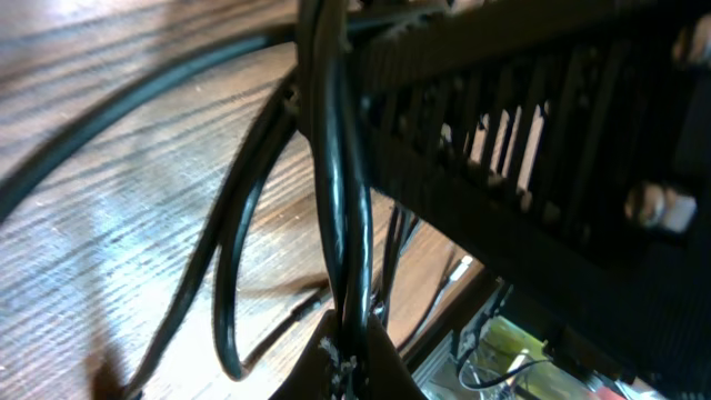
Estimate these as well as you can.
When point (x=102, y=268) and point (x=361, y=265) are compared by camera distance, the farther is point (x=102, y=268).
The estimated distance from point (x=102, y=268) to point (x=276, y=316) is 9.4 centimeters.
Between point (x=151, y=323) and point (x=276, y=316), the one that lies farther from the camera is point (x=276, y=316).
